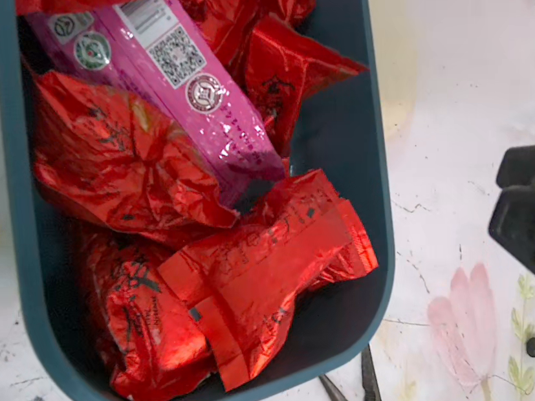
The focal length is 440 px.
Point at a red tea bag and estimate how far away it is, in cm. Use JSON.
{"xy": [122, 171], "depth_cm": 15.8}
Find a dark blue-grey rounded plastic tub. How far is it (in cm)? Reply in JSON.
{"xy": [338, 141], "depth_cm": 24.6}
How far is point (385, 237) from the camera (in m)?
0.225
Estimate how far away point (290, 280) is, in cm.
16.8
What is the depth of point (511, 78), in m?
0.474
